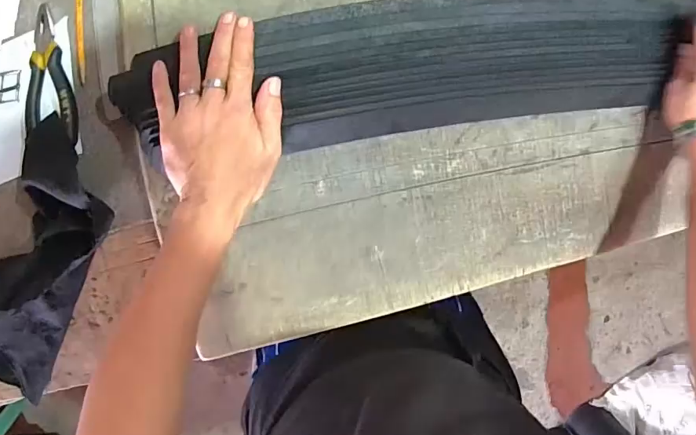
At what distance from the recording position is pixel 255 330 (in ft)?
1.55

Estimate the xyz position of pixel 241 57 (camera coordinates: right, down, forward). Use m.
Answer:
(-0.098, -0.138, 0.401)

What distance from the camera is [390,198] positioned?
46.2 cm

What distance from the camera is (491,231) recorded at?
18.82 inches

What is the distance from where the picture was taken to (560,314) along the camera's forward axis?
144.7 centimetres

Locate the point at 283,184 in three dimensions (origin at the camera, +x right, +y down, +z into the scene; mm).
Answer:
(-61, -31, 451)

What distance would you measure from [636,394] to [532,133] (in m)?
1.43

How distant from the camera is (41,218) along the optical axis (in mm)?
414

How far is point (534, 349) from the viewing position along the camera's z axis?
1.44 meters

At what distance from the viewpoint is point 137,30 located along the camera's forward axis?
40.8 centimetres

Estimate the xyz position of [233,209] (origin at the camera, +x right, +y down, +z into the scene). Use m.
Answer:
(-0.095, -0.007, 0.394)

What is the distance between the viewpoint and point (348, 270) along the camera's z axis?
472 mm

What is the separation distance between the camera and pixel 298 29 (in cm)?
41.9
